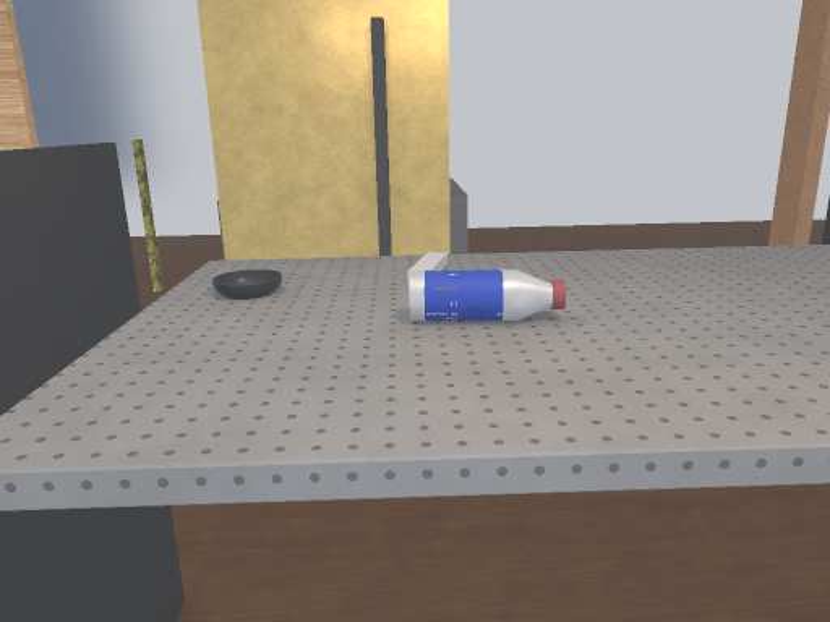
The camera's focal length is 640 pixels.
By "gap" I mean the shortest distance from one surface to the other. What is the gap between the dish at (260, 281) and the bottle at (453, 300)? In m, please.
0.19 meters.
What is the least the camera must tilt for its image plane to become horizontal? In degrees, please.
73°.
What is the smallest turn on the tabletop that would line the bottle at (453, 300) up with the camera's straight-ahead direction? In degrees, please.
87°.
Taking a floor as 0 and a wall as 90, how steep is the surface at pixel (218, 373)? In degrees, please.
0°.
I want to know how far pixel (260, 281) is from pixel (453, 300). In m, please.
0.31 meters.
